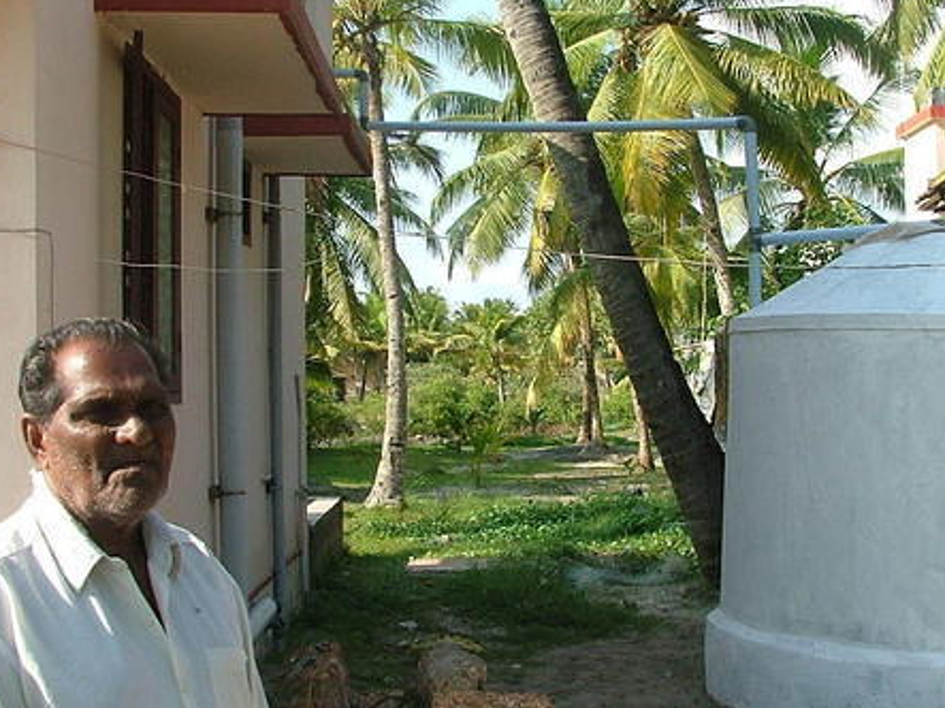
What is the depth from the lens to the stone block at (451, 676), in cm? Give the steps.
Edges: (417, 673), (487, 673)
Real size across the line of sight ≈ 31.9 cm
Size in pixels = 487 - 417 = 70 px
Focal length ≈ 1350 px
Depth = focal length · real size / size in pixels = 1350 · 31.9 / 70 = 615.2 cm
